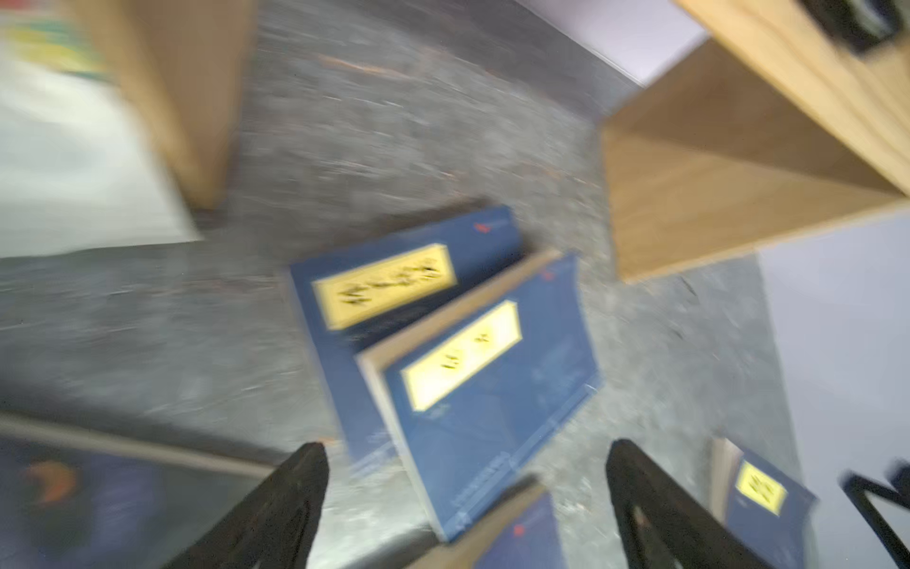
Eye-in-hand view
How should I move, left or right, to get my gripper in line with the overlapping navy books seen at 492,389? Right
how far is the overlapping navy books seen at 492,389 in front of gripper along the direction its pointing 11.2 cm
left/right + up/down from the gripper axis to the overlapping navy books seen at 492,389 Right by 2.5 cm / down by 8.2 cm
